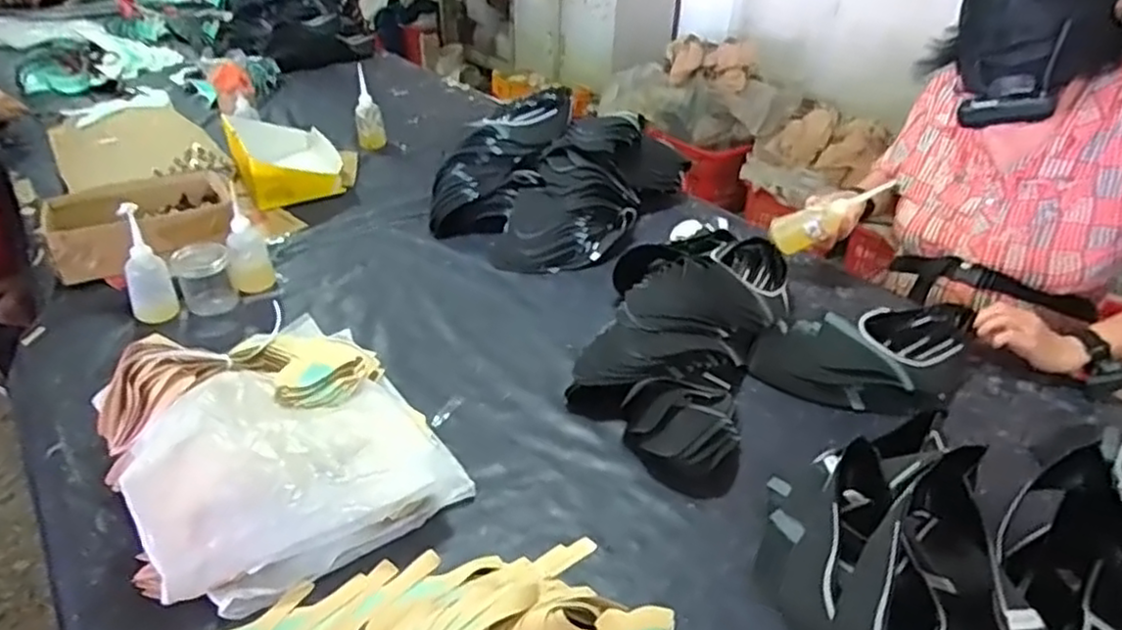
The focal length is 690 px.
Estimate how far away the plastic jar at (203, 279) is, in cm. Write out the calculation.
Opposite edges: (193, 243), (212, 316)
Actual size: about 12.4 cm
Size in the image = sqrt((212 - 193)^2 + (316 - 243)^2) = 75 px
Distance from the camera = focal length * actual size / size in the image = 690 * 12.4 / 75 = 114.1 cm
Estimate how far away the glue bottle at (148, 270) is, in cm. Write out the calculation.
Opposite edges: (129, 202), (160, 324)
Actual size: about 19.6 cm
Size in the image = sqrt((160 - 129)^2 + (324 - 202)^2) = 126 px
Distance from the camera = focal length * actual size / size in the image = 690 * 19.6 / 126 = 107.3 cm
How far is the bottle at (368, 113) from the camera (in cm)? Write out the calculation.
Opposite edges: (361, 64), (372, 151)
Actual size: about 21.1 cm
Size in the image = sqrt((372 - 361)^2 + (151 - 64)^2) = 88 px
Distance from the camera = focal length * actual size / size in the image = 690 * 21.1 / 88 = 165.4 cm
